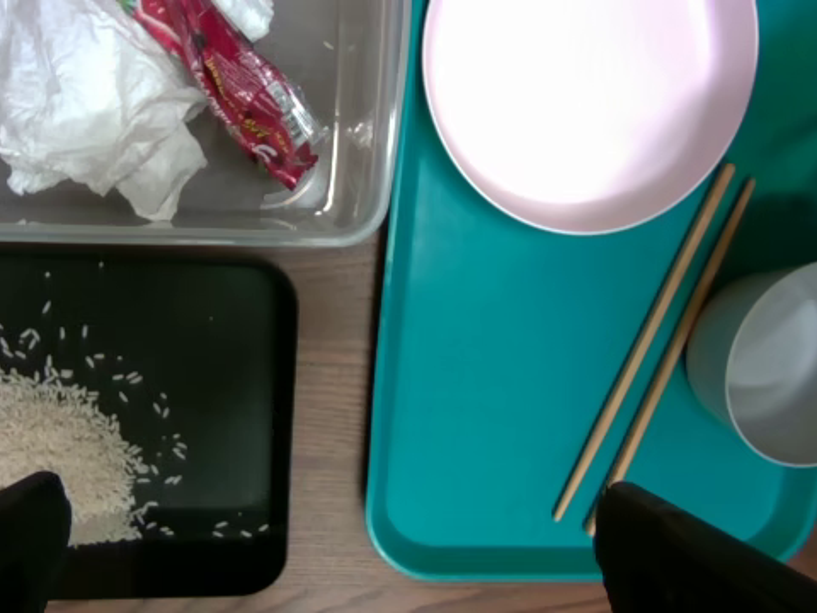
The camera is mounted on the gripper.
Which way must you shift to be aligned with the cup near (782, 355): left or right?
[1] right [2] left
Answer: [1]
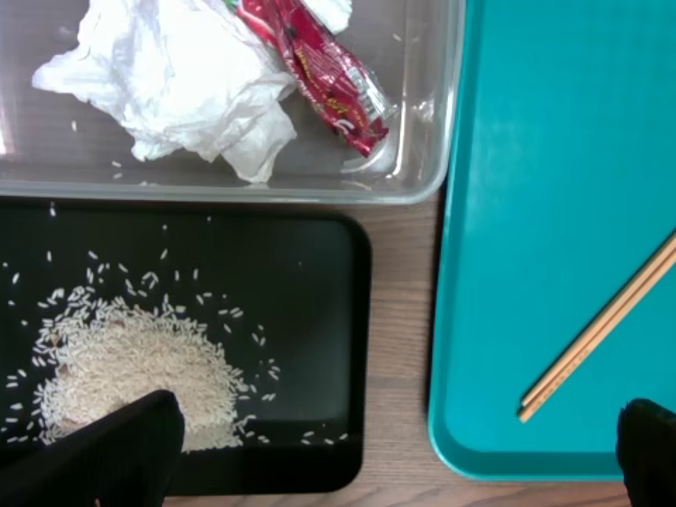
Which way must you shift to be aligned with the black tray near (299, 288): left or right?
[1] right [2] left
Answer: [2]
